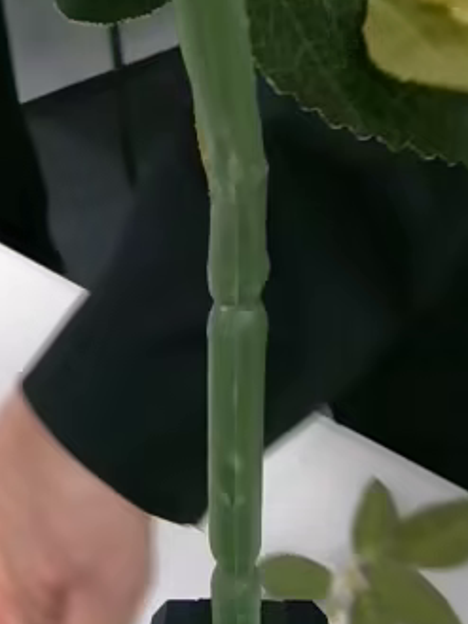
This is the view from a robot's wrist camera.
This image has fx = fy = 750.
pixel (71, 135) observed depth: 263 cm
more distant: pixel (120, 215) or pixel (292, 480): Pixel (120, 215)
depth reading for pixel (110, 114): 275 cm
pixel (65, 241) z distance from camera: 209 cm
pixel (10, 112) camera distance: 148 cm
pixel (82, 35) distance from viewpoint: 282 cm
